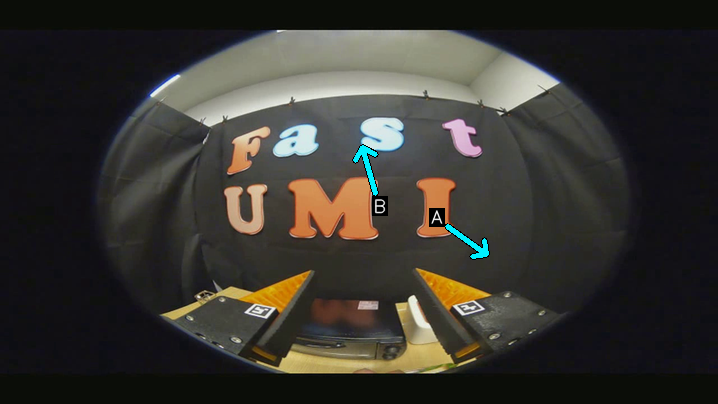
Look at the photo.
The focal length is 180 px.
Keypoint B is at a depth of 86.4 cm.
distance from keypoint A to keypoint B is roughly 89.6 cm
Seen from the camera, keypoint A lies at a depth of 78.1 cm.
